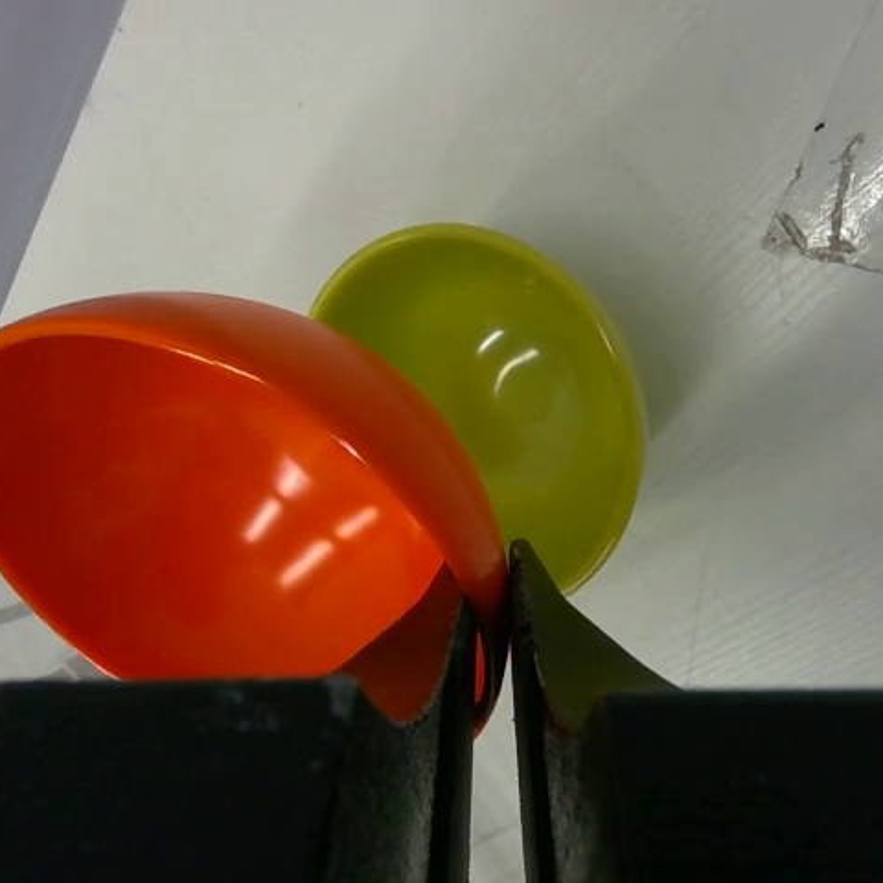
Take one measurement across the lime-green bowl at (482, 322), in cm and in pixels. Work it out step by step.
True size ≈ 9.8 cm
Edges: (389, 236), (631, 510)
Apparent size = √((631 - 389)² + (510 - 236)²) = 366 px
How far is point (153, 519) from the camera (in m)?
0.173
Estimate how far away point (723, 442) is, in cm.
22.4
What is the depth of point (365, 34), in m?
0.245
